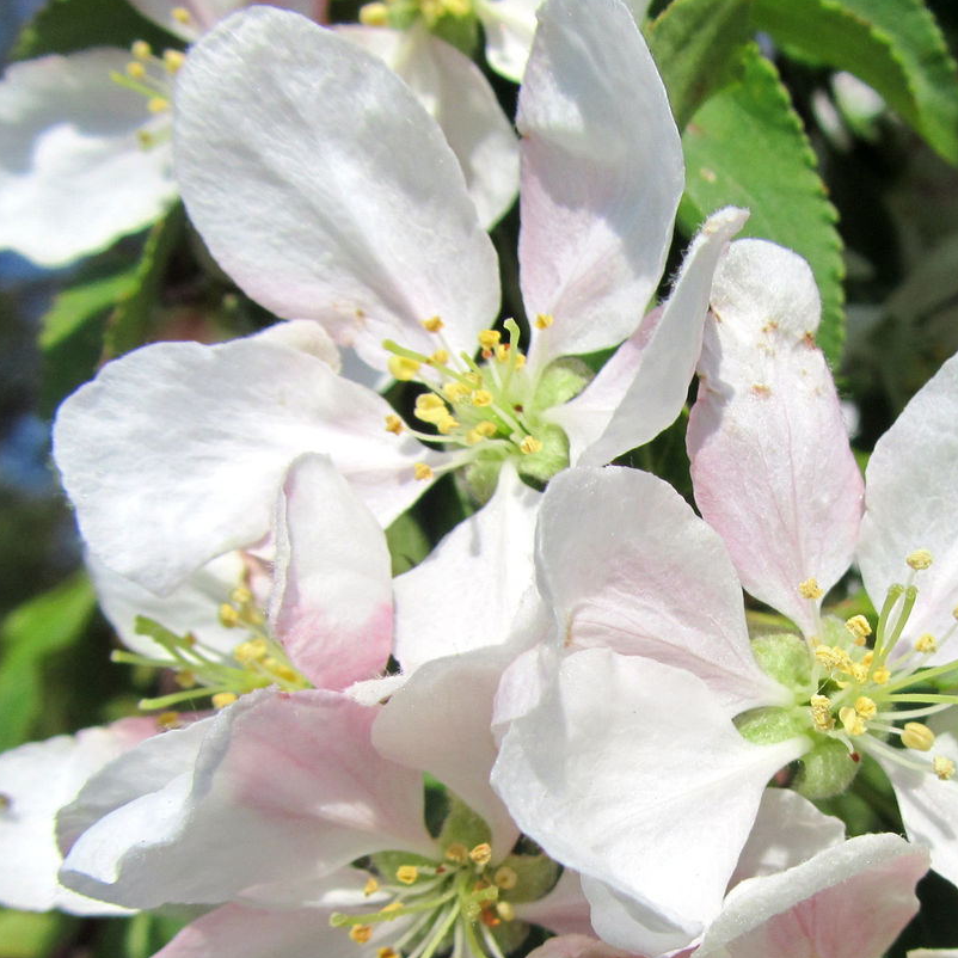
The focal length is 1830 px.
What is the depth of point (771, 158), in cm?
11.7
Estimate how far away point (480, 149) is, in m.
0.12
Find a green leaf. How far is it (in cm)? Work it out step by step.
Position in the image: (766, 180)
Edges: (720, 91), (837, 361)
Apparent span = √((837 - 720)² + (361 - 91)²) = 294 px
Actual span ≈ 1.9 cm
Distance from the camera = focal length · actual span / apparent span = 1830 · 1.9 / 294 = 11.8 cm
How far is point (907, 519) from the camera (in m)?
0.11
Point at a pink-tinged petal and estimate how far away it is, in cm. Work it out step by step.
Position in the image: (774, 434)
Edges: (749, 239), (806, 634)
Apparent span = √((806 - 749)² + (634 - 239)²) = 399 px
Actual span ≈ 2.3 cm
Distance from the camera = focal length · actual span / apparent span = 1830 · 2.3 / 399 = 10.5 cm
